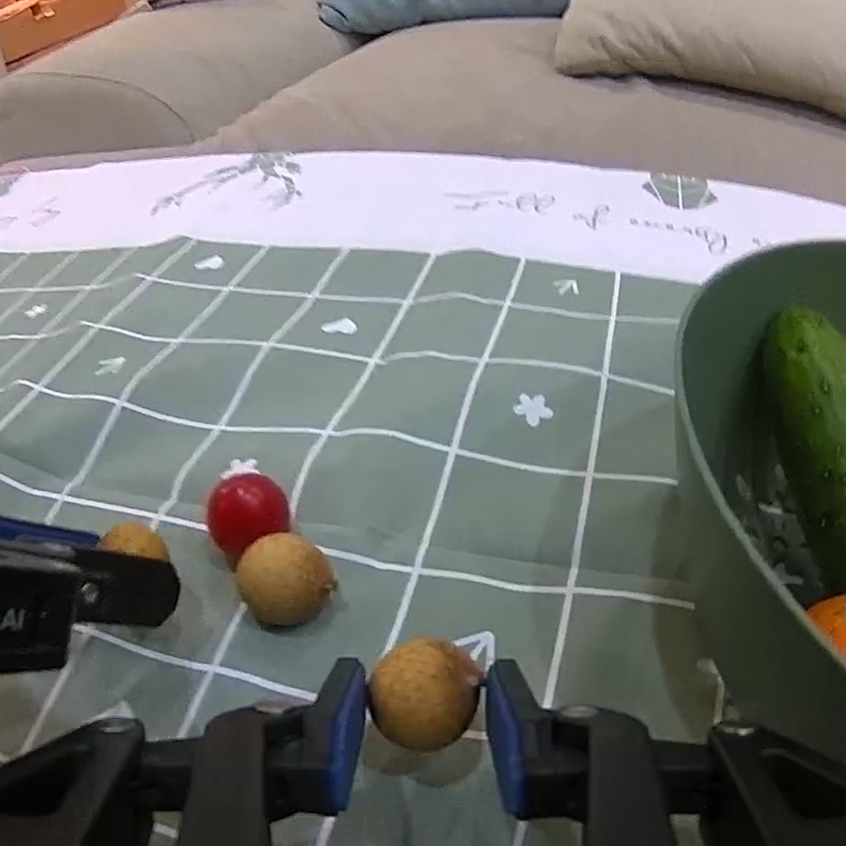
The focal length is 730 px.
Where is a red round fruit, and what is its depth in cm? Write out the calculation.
Pixel: (246, 509)
Edge pixels: (209, 530), (282, 491)
Span in pixels = sqrt((282 - 209)^2 + (530 - 491)^2) = 83 px
Actual span ≈ 2.5 cm
Depth = focal length * actual span / span in pixels = 730 * 2.5 / 83 = 22.0 cm
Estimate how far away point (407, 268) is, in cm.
35.0
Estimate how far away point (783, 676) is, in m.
0.122
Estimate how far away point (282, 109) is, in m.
0.585
